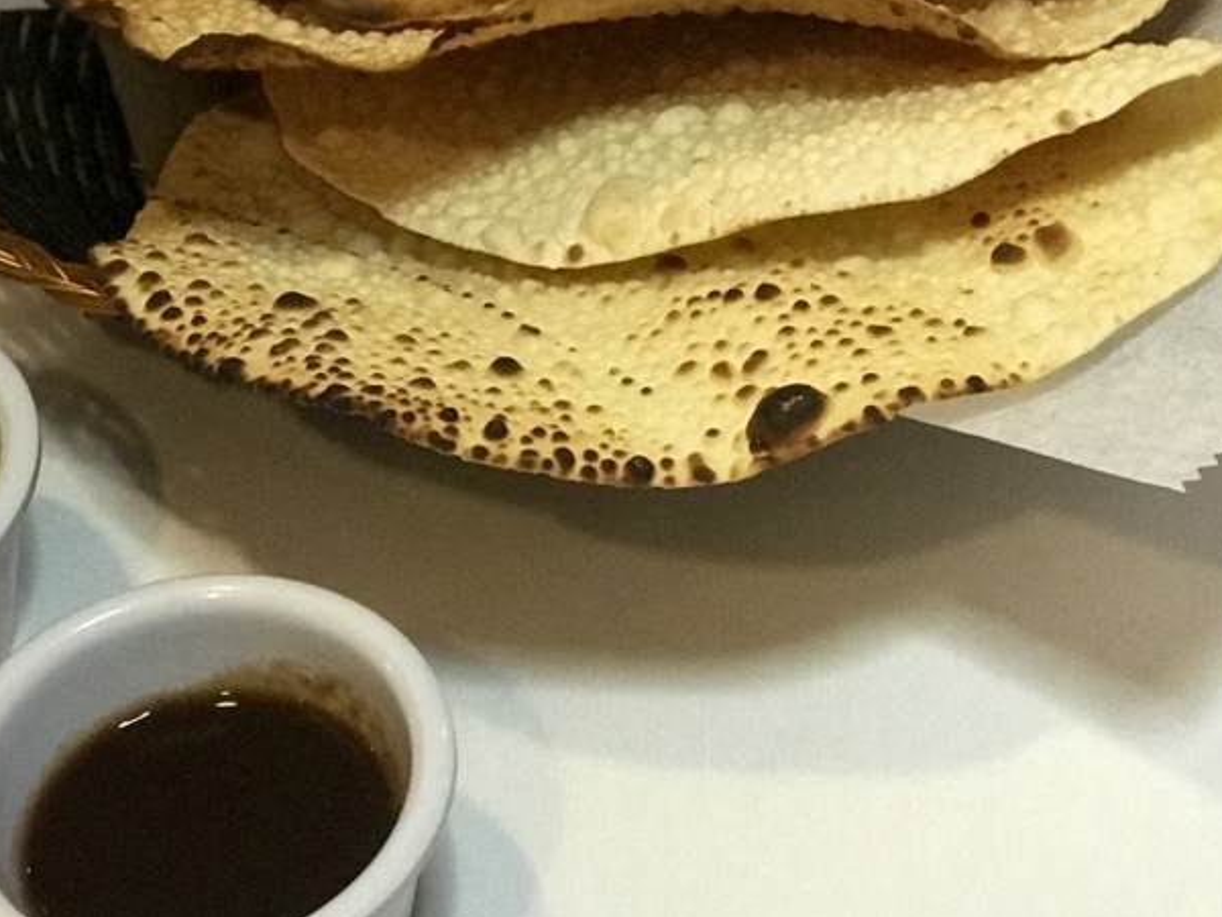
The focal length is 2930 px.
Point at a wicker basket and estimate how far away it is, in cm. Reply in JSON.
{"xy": [1, 131], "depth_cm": 47.3}
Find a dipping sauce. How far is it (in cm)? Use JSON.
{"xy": [202, 824], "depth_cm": 38.7}
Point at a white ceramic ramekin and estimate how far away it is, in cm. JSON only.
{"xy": [113, 679], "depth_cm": 39.4}
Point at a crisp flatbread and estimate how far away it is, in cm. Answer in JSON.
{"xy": [705, 310], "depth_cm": 42.0}
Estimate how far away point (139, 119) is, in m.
0.491
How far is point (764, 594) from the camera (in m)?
0.433
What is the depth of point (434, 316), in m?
0.427
